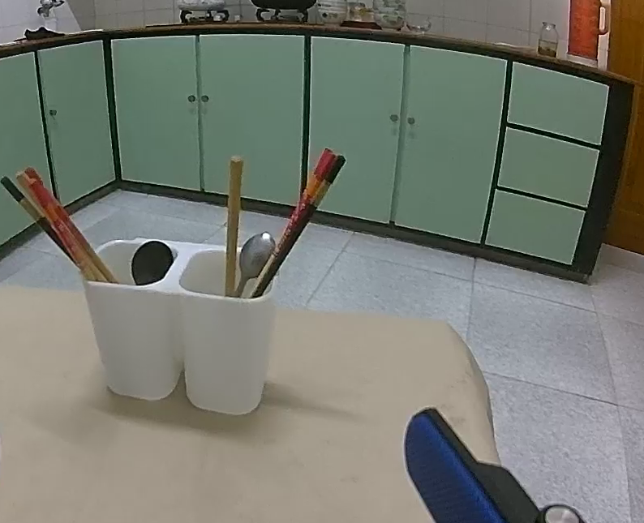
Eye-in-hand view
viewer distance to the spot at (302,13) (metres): 1.97
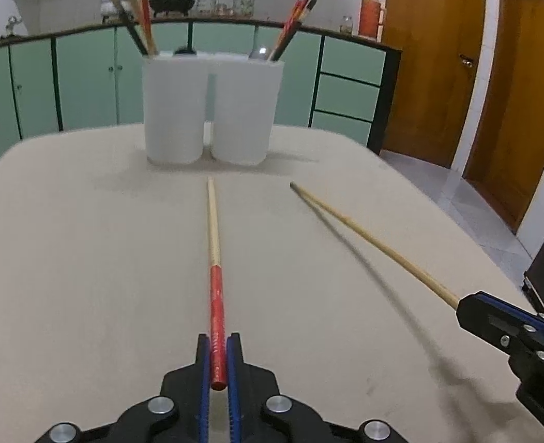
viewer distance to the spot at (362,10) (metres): 1.61
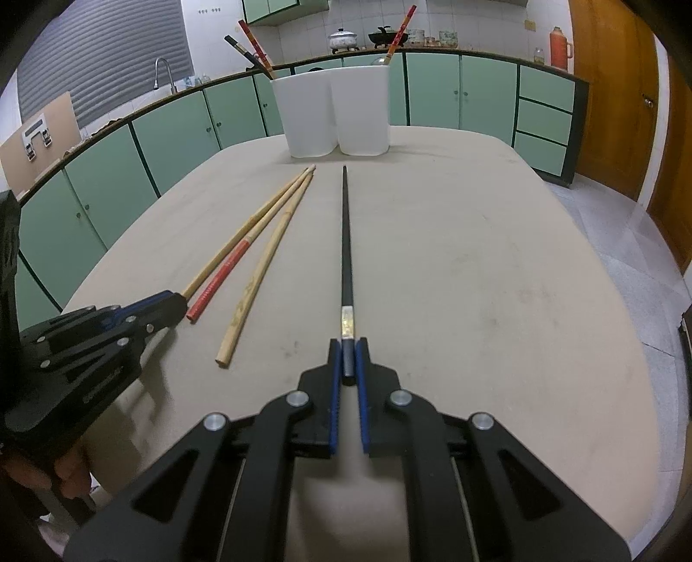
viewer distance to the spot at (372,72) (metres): 0.23
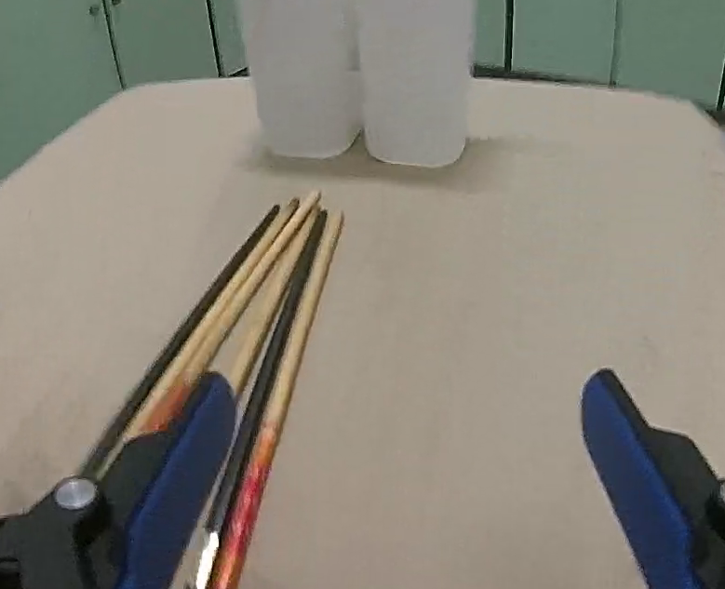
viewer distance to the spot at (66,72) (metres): 1.40
